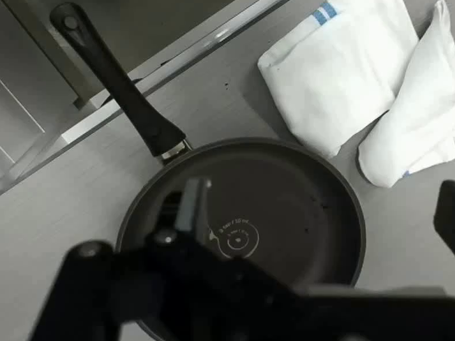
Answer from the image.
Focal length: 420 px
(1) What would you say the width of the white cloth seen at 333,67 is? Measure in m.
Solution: 0.197 m
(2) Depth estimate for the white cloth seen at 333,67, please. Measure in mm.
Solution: 520 mm
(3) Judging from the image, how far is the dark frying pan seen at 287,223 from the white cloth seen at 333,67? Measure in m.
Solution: 0.220 m
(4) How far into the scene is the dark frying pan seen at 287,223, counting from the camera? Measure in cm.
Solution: 58.7 cm
